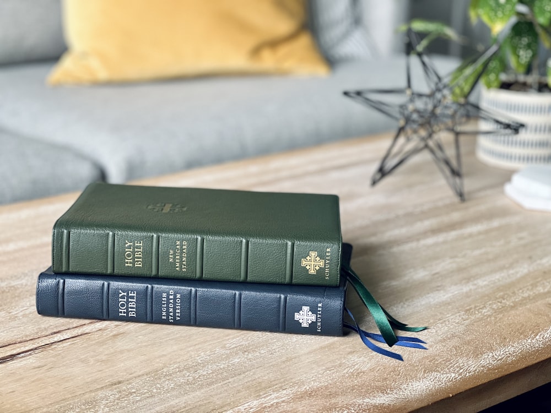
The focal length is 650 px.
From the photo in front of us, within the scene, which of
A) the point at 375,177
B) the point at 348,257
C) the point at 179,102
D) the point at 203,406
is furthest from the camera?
the point at 179,102

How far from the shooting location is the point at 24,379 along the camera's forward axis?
59 cm

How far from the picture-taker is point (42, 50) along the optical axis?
1.95 m

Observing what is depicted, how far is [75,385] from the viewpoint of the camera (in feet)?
1.91

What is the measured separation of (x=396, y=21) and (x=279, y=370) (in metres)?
1.85

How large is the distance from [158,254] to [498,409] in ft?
2.08

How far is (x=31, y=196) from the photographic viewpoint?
125 cm

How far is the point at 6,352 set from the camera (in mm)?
630

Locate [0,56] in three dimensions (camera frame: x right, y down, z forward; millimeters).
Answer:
(-794, -432, 1881)

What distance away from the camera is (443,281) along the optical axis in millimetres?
786

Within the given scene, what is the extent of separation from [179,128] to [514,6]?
720mm

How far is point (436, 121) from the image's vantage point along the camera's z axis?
1.13 meters

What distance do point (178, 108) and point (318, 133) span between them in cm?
35

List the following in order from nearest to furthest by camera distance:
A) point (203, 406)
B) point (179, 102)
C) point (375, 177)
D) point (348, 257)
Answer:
point (203, 406) < point (348, 257) < point (375, 177) < point (179, 102)

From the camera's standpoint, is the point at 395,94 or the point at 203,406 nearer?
the point at 203,406

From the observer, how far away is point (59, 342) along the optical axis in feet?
2.12

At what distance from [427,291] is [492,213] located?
0.30 meters

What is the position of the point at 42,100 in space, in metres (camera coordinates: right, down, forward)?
(-0.57, -0.26, 1.61)

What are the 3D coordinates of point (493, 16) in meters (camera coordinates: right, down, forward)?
(0.36, -0.31, 1.06)

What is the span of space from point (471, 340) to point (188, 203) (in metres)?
0.33

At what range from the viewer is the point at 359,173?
1.17 m

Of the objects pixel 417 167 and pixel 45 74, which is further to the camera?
pixel 45 74

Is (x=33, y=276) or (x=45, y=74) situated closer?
(x=33, y=276)
